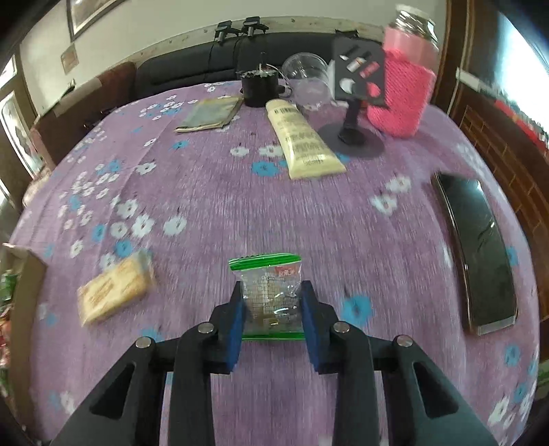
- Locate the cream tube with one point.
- (302, 140)
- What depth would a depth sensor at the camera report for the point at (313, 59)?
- 24 centimetres
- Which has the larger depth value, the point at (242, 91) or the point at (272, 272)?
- The point at (242, 91)
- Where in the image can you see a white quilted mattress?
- Not in the image
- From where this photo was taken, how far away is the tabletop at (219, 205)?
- 17 centimetres
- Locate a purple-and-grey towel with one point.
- Purple-and-grey towel not visible
